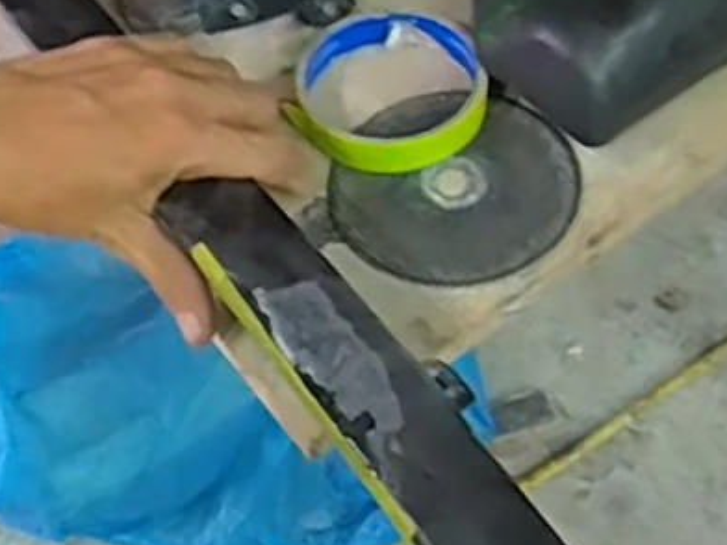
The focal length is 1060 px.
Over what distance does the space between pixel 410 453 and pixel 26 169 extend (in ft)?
0.55

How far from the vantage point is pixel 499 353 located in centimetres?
85.6

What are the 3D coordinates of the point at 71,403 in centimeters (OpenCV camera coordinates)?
(-18.5, 8.3, 66.3)

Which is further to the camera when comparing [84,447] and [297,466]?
[297,466]

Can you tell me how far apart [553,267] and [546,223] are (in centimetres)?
2.0

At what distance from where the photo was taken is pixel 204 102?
403mm

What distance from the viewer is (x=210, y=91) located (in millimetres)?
409

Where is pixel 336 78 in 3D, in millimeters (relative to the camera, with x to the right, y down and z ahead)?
(-13, -91, 499)

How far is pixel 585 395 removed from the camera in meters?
0.83

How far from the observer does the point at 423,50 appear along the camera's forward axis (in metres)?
0.50

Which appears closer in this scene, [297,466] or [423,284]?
[423,284]

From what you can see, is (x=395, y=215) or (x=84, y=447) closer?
(x=395, y=215)

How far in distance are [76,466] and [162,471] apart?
2.31 inches

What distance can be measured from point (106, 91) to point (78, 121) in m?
0.02

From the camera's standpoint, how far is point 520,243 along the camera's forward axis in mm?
442

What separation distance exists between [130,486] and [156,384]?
67 millimetres

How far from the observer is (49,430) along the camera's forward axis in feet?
2.13

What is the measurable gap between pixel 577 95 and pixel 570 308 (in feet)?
1.50

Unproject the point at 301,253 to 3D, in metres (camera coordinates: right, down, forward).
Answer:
(-0.023, -0.007, 0.391)

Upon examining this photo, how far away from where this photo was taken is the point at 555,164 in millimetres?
464

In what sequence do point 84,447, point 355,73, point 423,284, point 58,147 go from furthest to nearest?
point 84,447 > point 355,73 > point 423,284 > point 58,147

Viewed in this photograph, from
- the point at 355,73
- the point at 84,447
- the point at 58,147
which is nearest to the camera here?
the point at 58,147

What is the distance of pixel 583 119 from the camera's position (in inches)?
17.67
